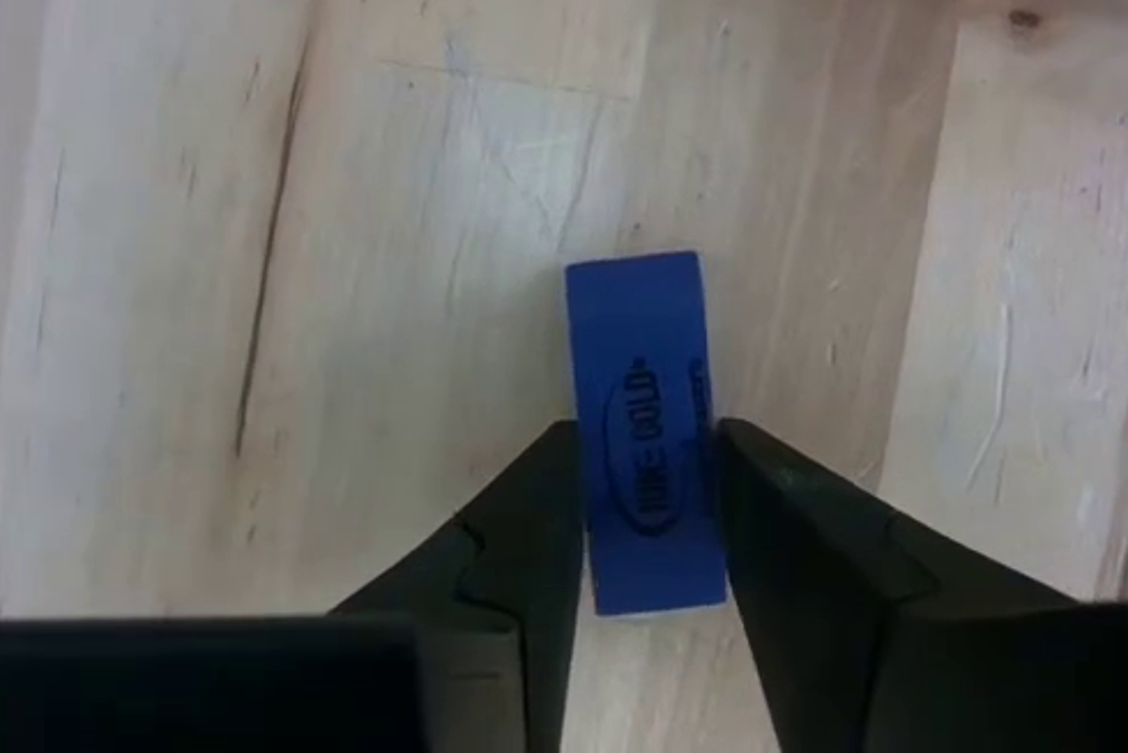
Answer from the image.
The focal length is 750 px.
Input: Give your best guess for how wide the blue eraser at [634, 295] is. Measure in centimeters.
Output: Approximately 1.7 cm.
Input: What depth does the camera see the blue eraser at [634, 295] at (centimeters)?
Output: It's about 9.9 cm away.
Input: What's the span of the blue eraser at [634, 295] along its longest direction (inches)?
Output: 1.8 in.
